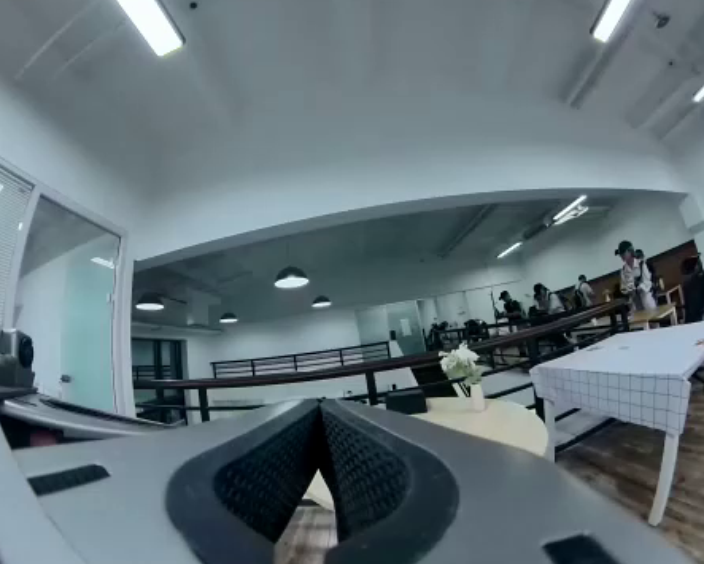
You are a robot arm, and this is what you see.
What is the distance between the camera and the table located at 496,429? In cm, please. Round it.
73 centimeters
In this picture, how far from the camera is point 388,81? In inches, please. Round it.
80 inches
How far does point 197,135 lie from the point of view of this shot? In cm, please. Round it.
205 centimeters
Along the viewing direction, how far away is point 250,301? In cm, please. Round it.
570 centimeters
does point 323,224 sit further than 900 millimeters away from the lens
yes
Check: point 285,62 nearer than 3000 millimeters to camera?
yes
